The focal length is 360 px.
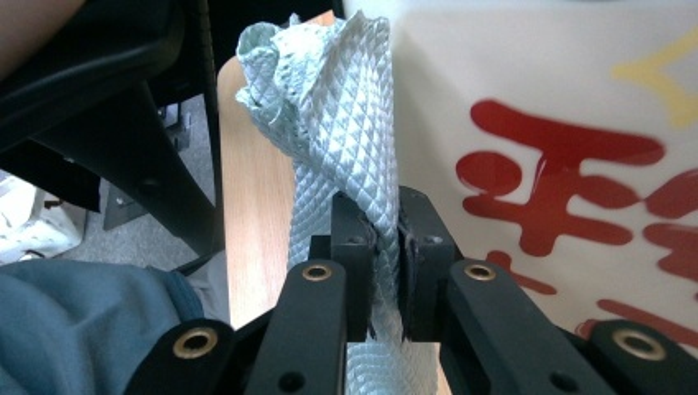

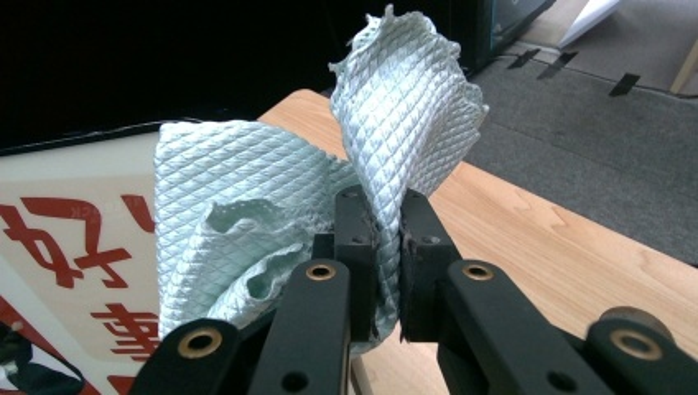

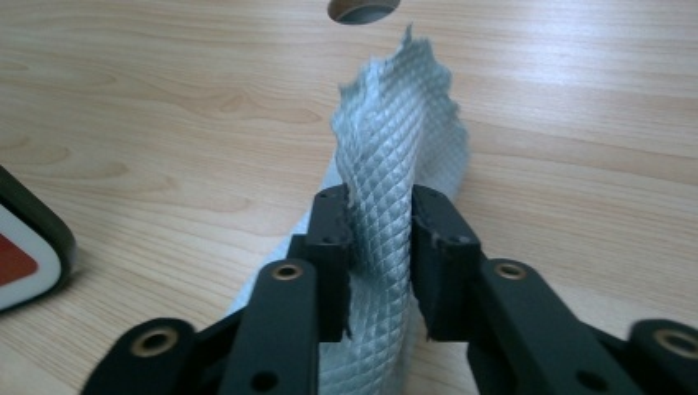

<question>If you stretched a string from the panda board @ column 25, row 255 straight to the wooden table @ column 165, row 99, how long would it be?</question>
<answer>0.117 m</answer>
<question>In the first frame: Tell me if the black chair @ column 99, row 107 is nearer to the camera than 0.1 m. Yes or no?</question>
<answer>No</answer>
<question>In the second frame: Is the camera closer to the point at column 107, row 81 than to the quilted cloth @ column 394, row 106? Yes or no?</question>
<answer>No</answer>
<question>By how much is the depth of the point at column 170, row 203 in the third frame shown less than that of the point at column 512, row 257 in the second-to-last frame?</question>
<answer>0.166 m</answer>
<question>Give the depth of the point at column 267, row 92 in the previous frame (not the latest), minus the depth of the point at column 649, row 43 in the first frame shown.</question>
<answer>1.247 m</answer>
